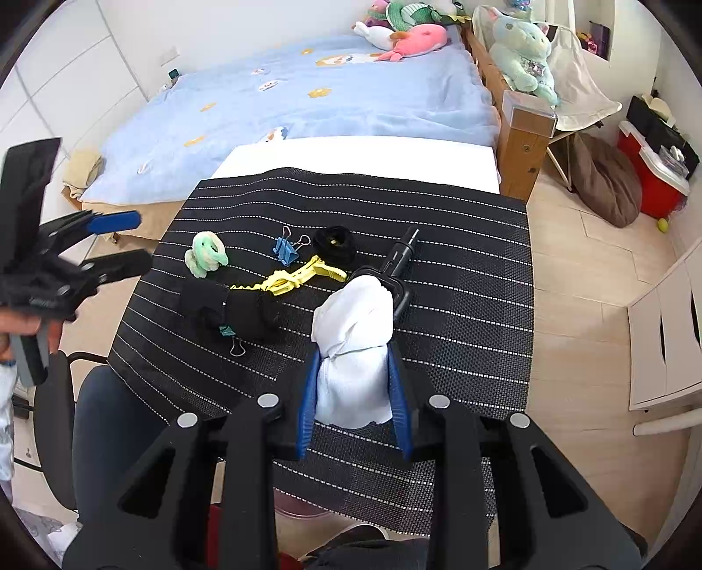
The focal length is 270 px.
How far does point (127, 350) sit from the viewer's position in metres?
0.229

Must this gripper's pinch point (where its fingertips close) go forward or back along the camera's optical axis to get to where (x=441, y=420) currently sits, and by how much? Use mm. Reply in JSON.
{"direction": "back", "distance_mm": 57}

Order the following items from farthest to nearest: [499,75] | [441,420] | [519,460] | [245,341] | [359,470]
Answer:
[499,75] > [245,341] > [359,470] > [441,420] > [519,460]

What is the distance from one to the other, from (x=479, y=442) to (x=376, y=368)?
5.3 cm

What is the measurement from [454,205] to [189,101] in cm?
142.5

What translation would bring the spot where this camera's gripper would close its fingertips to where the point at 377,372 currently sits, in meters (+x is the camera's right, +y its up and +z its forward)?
(0.010, 0.000, -0.023)

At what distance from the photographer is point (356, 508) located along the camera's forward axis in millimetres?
134

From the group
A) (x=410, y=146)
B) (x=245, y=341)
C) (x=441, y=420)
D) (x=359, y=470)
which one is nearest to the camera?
(x=441, y=420)

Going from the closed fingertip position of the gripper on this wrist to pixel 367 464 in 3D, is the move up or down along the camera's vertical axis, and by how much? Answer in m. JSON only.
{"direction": "down", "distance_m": 0.082}

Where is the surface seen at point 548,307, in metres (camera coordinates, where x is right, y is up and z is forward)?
(0.576, -0.067, 0.631)

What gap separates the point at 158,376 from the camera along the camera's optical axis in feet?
0.664

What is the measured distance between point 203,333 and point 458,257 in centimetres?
23.1

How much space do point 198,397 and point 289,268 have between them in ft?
0.462

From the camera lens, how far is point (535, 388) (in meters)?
0.544

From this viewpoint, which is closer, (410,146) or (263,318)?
(263,318)

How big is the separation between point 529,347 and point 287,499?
0.685ft

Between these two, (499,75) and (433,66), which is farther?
(433,66)

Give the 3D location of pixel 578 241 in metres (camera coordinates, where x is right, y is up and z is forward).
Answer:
(0.811, 0.151, 0.697)

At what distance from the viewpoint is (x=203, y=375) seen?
0.644 ft

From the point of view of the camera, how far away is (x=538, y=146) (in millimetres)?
251

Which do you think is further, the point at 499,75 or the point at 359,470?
the point at 499,75

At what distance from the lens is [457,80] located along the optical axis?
0.440 m

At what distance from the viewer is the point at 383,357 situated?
0.360ft

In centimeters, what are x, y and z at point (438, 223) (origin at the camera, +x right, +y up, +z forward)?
(7.8, 5.4, 22.9)

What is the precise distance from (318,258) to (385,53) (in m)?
0.958

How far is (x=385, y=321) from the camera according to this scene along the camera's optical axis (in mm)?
112

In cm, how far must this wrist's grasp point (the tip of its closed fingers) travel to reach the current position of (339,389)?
2.8
